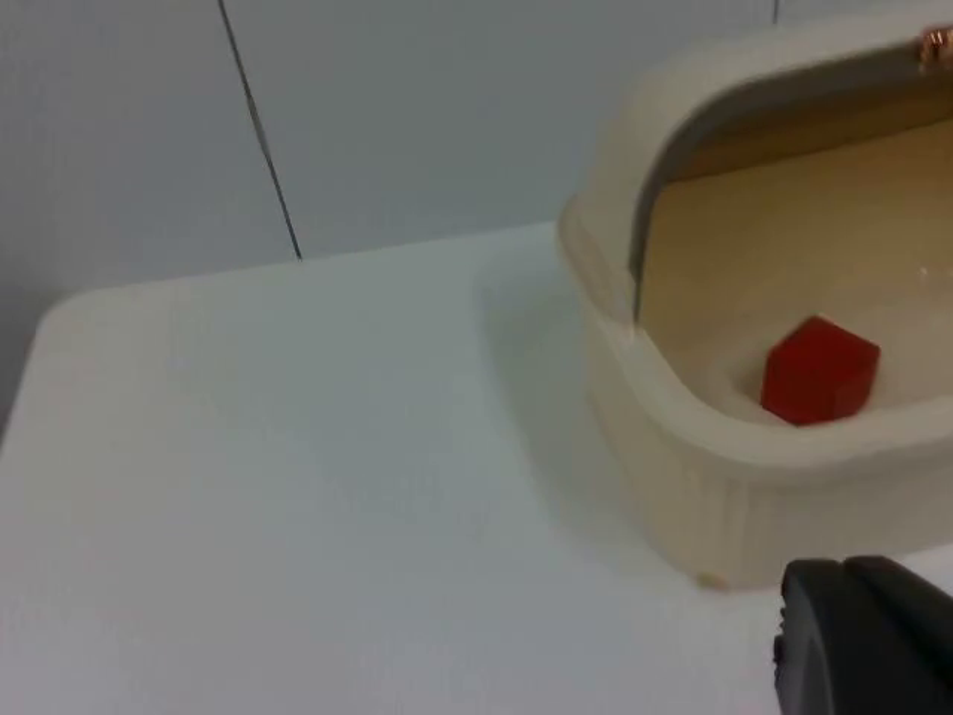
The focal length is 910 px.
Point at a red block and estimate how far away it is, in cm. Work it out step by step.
Position in the image: (818, 368)
Opposite edges: (769, 351), (867, 401)
Apparent size = sqrt((867 - 769)^2 + (401 - 351)^2) = 110 px
Actual size: about 7.0 cm
Distance from the camera = focal length * actual size / apparent size = 910 * 7.0 / 110 = 57.9 cm
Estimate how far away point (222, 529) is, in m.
0.572
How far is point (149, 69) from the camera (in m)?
0.641
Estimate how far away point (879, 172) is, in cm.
60.7
